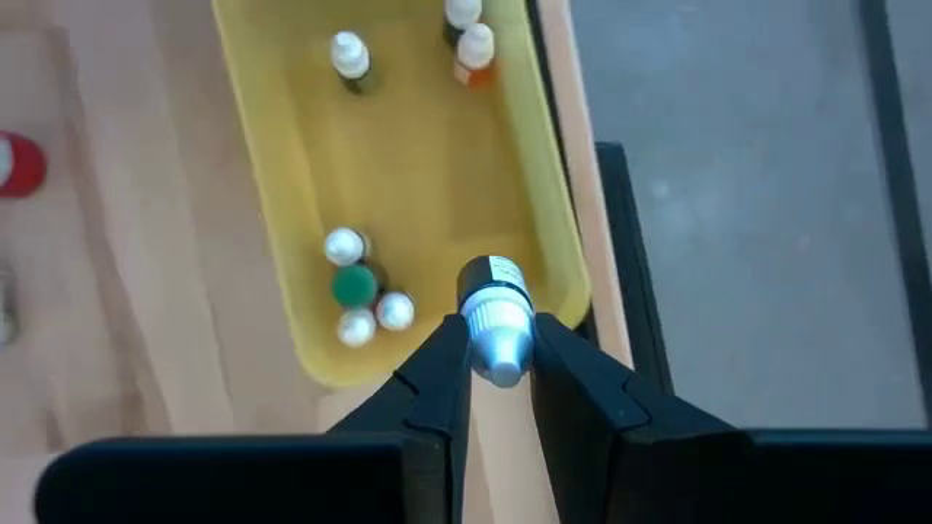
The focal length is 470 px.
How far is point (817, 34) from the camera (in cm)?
116.1
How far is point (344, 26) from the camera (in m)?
0.259
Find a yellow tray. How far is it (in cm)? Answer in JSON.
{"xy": [418, 162], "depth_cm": 26.2}
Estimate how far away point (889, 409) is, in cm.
119.3
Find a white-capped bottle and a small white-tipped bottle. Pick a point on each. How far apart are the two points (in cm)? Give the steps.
White-capped bottle: pixel (396, 304), depth ≈ 21.9 cm
Small white-tipped bottle: pixel (476, 41), depth ≈ 22.5 cm
Offset in the image plane ≈ 13.0 cm
Depth offset = 22.5 - 21.9 = 0.6 cm
Distance = √(offset in the image plane² + depth offset²) = √(13.0² + 0.6²) = 13.0 cm
